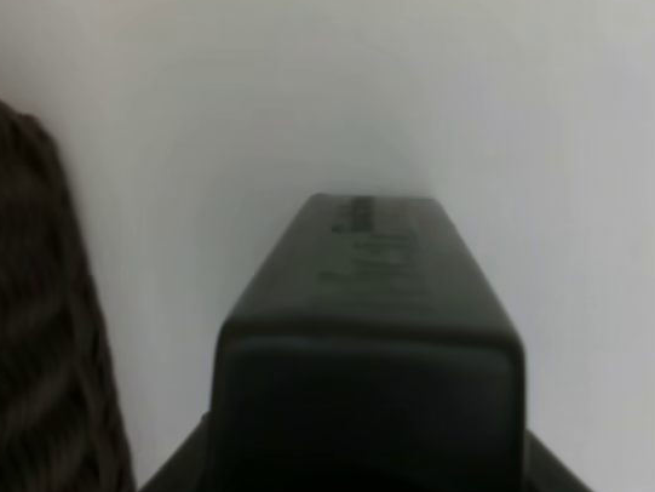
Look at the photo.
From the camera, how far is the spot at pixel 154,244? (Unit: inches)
Roughly 8.0 in.
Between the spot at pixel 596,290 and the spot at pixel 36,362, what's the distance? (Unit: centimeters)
13.0 cm or so.
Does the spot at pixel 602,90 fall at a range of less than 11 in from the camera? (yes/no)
yes
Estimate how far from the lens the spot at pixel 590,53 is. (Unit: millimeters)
It's 164 mm away.
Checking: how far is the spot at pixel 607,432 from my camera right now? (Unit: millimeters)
Its depth is about 182 mm.
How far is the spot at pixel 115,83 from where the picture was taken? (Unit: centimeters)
Depth: 19.5 cm.
